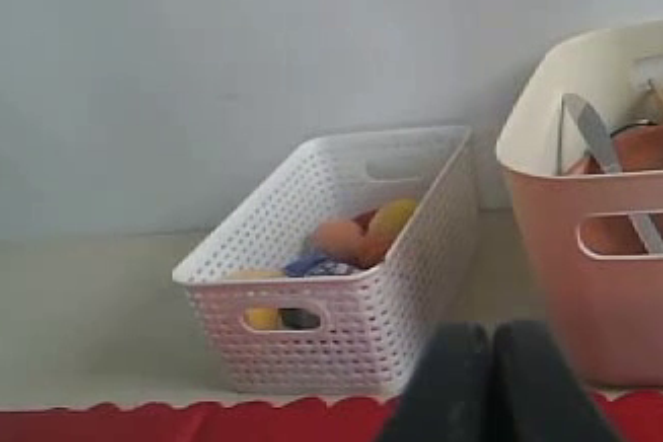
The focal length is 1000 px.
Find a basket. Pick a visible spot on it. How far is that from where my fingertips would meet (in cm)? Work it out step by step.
Where the fingertips would meet: at (489, 399), depth ≈ 12.0 cm
Basket: at (380, 315), depth ≈ 59.8 cm
Ahead = object depth - fingertip depth = 59.8 - 12.0 = 47.8 cm
Right of the fingertips ≈ -5.9 cm
Down from the fingertips ≈ 8.4 cm
Straight-line distance = sqrt(ahead^2 + right^2 + down^2) = sqrt(47.8^2 + (-5.9)^2 + 8.4^2) = 48.9 cm
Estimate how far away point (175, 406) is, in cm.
65.6
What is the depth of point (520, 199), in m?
0.54
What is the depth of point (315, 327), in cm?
61.7
